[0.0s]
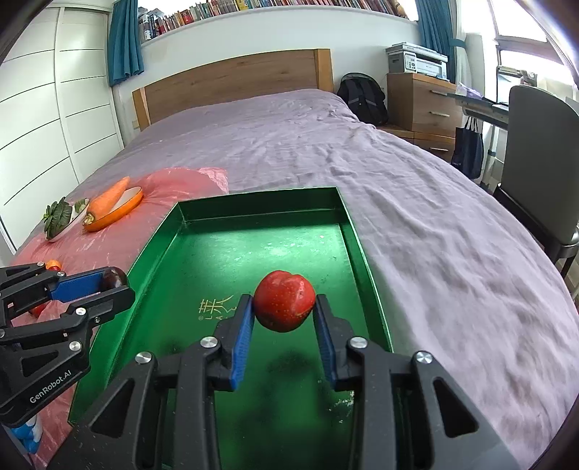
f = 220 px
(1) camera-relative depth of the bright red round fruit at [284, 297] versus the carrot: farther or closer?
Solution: closer
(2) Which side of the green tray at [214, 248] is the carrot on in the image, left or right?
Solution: left
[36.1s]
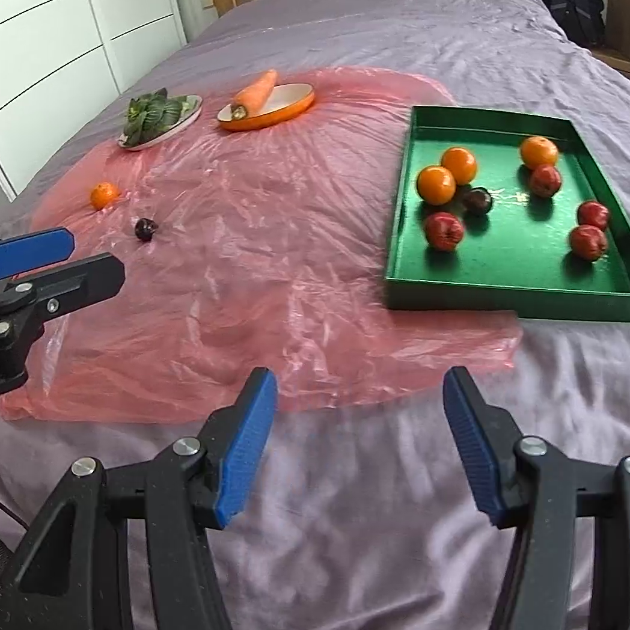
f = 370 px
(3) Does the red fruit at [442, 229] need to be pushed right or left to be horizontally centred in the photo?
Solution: left
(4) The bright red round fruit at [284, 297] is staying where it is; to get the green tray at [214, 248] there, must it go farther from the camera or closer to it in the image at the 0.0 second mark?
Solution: closer
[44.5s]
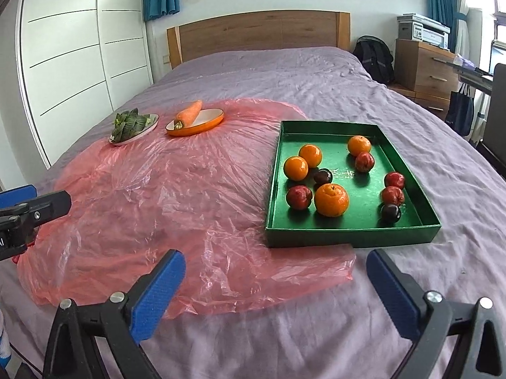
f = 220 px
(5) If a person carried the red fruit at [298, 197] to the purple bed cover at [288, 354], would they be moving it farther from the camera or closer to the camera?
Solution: closer
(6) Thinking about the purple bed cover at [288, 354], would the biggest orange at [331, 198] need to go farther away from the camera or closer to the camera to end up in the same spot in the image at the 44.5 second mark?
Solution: closer
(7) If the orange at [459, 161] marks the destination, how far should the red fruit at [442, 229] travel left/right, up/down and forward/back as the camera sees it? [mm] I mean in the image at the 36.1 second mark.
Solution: right: 31 / up: 75 / forward: 51
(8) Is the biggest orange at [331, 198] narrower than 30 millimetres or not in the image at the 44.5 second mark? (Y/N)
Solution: N
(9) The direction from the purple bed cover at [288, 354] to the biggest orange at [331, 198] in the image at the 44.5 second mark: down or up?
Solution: up
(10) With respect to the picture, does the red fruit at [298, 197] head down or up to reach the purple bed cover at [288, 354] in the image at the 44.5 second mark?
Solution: down
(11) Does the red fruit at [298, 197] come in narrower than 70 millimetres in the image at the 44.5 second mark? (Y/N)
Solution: Y
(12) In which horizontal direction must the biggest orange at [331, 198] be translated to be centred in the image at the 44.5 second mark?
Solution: left
